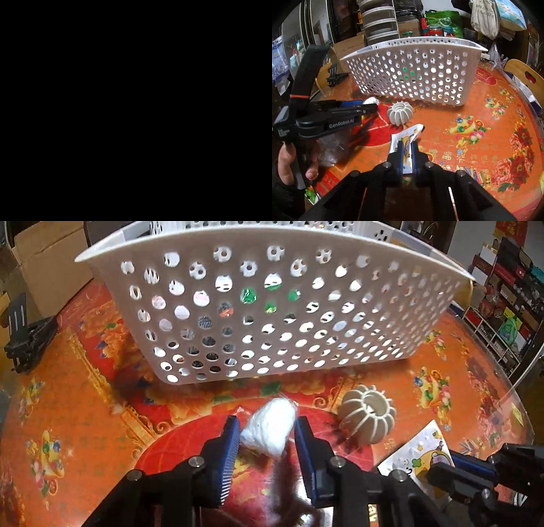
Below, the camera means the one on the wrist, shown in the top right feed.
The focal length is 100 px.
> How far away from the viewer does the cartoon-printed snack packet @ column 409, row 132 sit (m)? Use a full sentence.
The z-distance from the camera to the cartoon-printed snack packet @ column 409, row 132 is 0.147 metres.
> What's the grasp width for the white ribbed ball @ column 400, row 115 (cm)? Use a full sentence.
A grasp on the white ribbed ball @ column 400, row 115 requires a jaw opening of about 4.2 centimetres.
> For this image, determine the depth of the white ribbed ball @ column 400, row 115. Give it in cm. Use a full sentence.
The camera is separated from the white ribbed ball @ column 400, row 115 by 15.8 centimetres.
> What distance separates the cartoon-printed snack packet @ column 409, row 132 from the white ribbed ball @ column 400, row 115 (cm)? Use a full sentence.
The straight-line distance between the cartoon-printed snack packet @ column 409, row 132 and the white ribbed ball @ column 400, row 115 is 3.0 centimetres.
